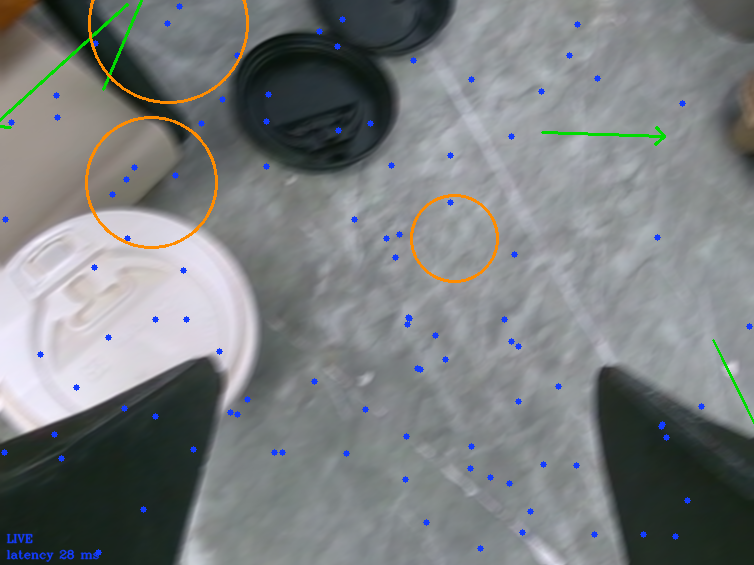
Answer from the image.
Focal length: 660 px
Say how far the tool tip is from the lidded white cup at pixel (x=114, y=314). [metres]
0.126
